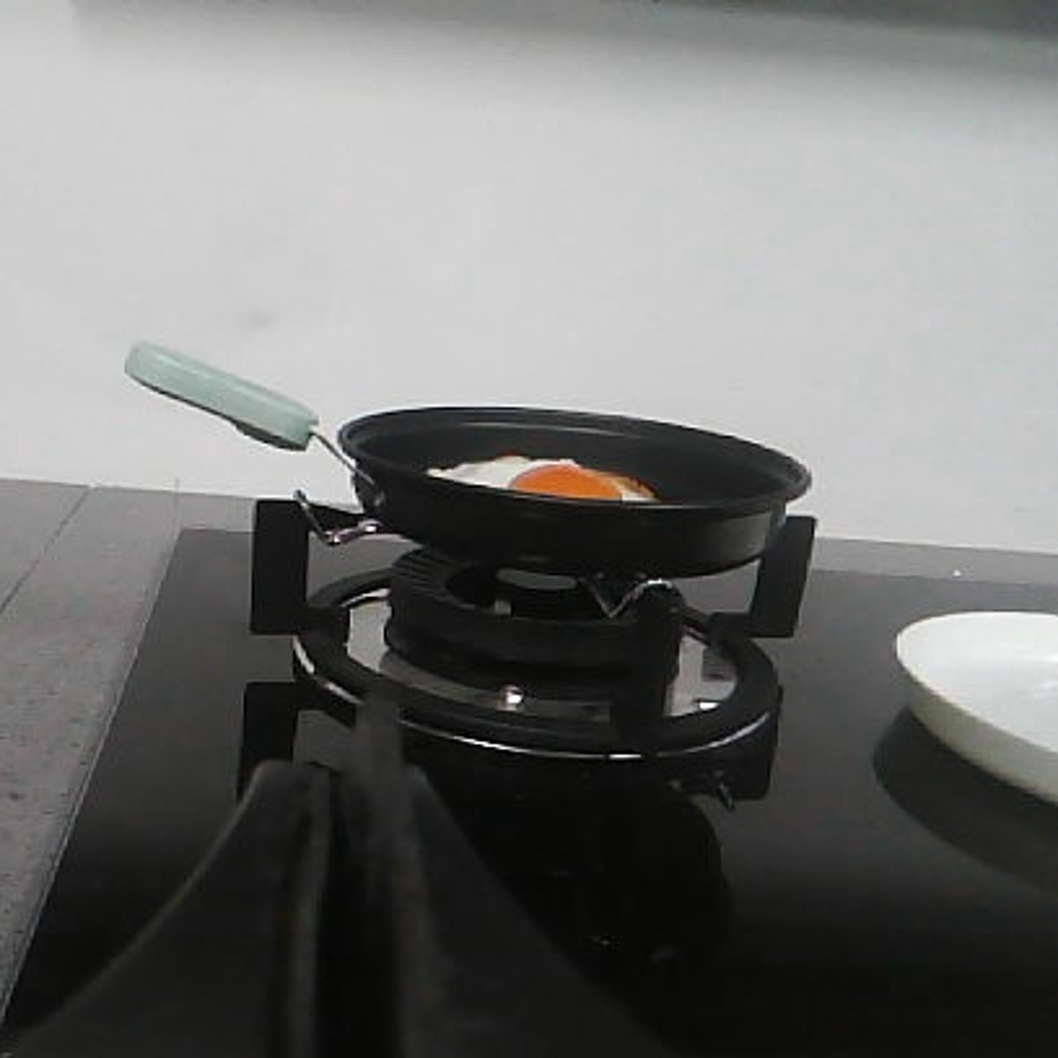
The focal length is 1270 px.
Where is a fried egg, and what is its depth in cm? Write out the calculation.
Pixel: (538, 473)
Edge pixels: (456, 464), (648, 489)
Span in the image = √((648 − 456)² + (489 − 464)²) = 194 px
Physical span ≈ 7.4 cm
Distance from the camera = focal length × physical span / span in the image = 1270 × 7.4 / 194 = 48.4 cm
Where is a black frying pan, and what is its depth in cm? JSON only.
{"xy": [561, 538], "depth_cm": 38.2}
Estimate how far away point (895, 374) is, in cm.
74.2
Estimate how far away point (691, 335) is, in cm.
72.9
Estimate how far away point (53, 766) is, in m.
0.39
